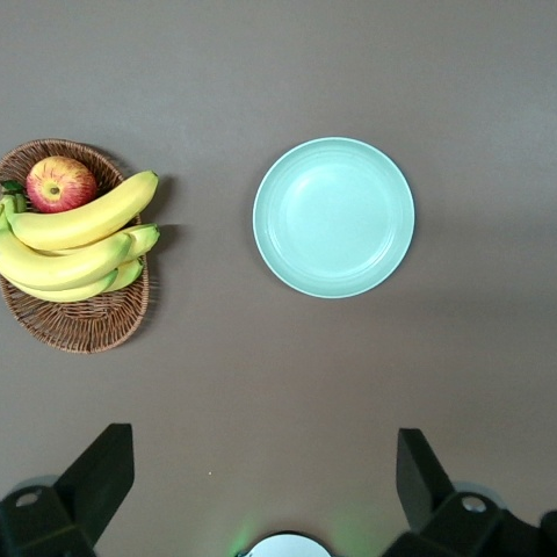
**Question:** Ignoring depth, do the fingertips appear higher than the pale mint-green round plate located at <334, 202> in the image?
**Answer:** no

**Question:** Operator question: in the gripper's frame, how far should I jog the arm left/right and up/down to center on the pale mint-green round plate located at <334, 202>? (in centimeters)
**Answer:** right by 6.1 cm, up by 12.9 cm

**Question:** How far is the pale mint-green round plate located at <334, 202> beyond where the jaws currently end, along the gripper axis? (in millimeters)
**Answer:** 419 mm

